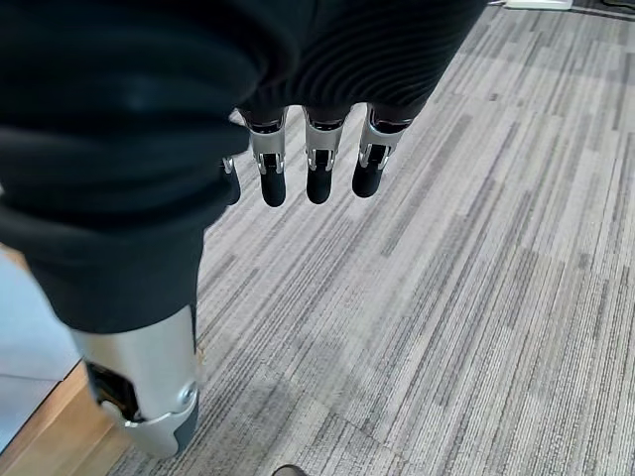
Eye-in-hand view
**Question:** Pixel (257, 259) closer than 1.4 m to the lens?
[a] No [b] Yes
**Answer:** [b] Yes

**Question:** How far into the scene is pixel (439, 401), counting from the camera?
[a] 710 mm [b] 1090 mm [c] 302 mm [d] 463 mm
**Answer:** [d] 463 mm

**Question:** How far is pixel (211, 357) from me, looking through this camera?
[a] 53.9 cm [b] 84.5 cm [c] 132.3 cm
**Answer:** [a] 53.9 cm

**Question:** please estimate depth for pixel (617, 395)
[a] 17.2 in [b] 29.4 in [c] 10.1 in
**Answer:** [a] 17.2 in

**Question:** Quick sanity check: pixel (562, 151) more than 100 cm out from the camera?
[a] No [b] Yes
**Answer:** [a] No

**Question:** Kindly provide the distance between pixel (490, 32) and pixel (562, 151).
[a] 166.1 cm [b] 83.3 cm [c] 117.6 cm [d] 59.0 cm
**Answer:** [d] 59.0 cm

